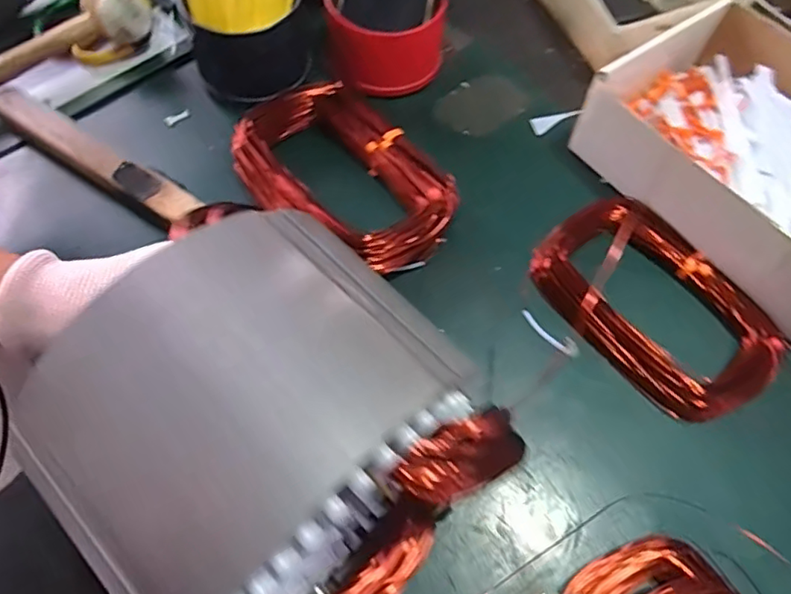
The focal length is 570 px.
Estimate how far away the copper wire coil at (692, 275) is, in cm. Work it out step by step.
Edges: (562, 221), (752, 399)
Physical size: about 18.9 cm
Apparent size = sqrt((752 - 562)^2 + (399 - 221)^2) = 260 px
Distance from the camera = focal length * physical size / apparent size = 570 * 18.9 / 260 = 41.4 cm
